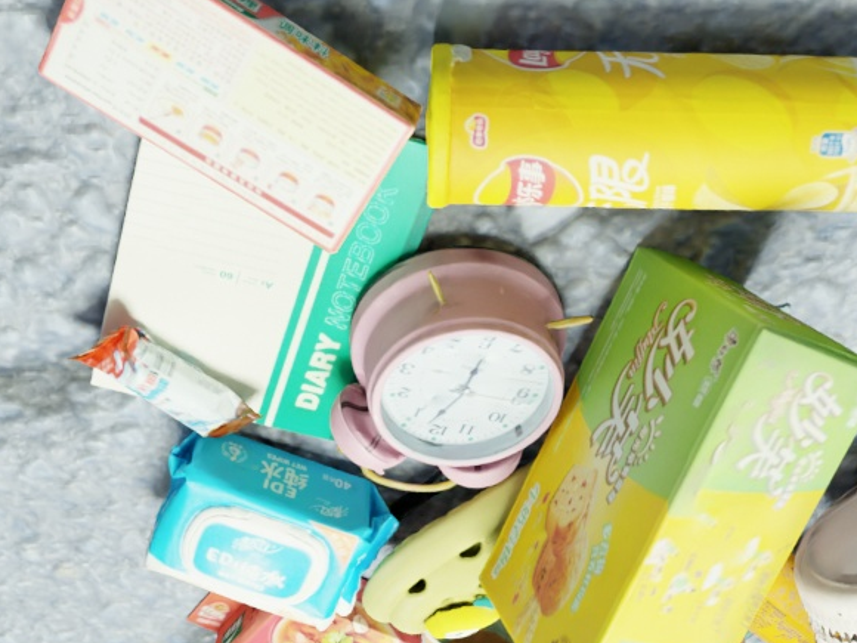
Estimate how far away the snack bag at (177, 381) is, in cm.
74.8
